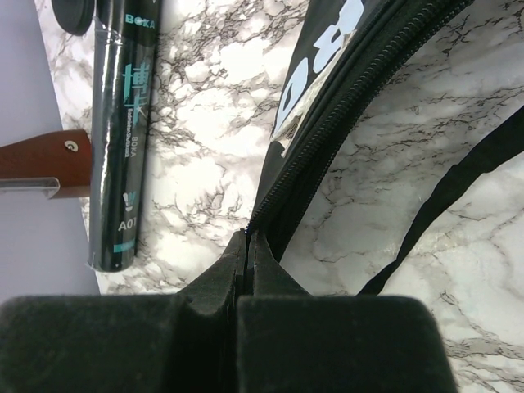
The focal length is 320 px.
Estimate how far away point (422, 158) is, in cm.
24.7
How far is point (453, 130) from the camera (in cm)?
23.2
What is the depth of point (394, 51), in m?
0.108
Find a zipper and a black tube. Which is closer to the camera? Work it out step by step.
Zipper: at (417, 36), depth ~ 10.6 cm
Black tube: at (126, 30), depth ~ 35.4 cm
Depths: 10.6 < 35.4
Answer: zipper
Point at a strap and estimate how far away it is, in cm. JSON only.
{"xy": [503, 143], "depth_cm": 21.6}
